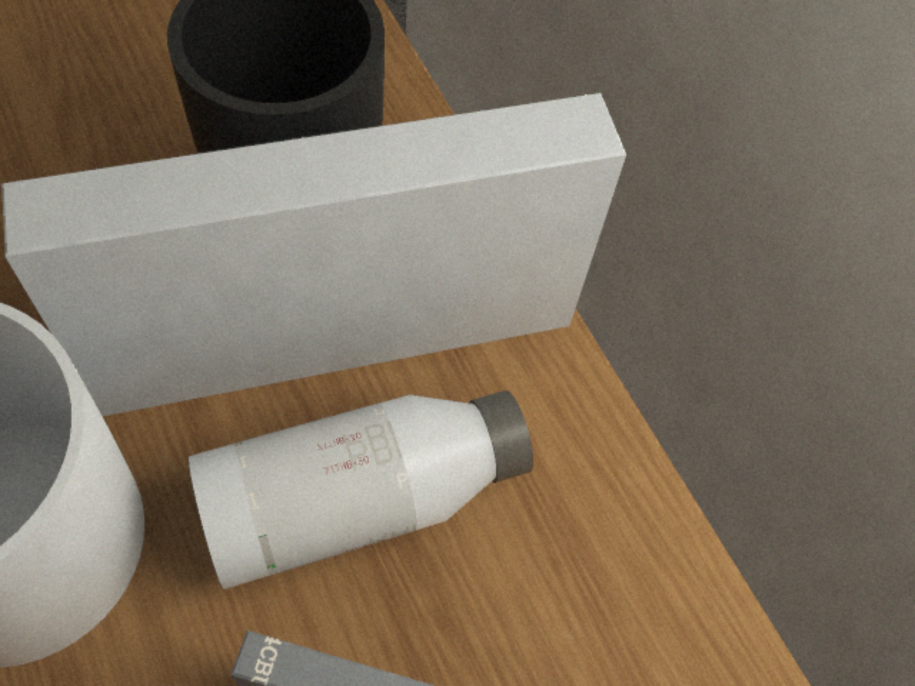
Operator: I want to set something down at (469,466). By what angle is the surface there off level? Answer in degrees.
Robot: Around 48 degrees.
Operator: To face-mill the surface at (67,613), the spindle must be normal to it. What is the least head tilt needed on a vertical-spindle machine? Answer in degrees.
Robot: Around 88 degrees.
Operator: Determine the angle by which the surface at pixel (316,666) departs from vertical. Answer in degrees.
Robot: Around 90 degrees.
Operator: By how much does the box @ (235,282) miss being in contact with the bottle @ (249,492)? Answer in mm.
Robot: Around 28 mm.
